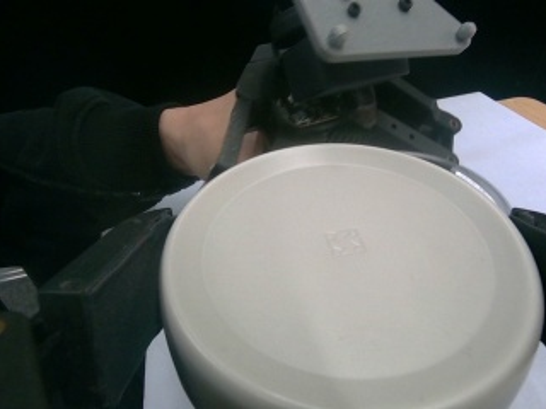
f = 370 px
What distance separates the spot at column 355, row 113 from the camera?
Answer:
~17 cm
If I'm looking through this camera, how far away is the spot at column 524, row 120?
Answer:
~48 cm
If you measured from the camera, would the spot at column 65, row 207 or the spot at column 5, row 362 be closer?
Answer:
the spot at column 5, row 362
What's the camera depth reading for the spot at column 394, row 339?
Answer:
~6 cm
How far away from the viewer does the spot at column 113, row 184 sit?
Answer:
~26 cm
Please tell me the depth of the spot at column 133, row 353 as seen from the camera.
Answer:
~7 cm
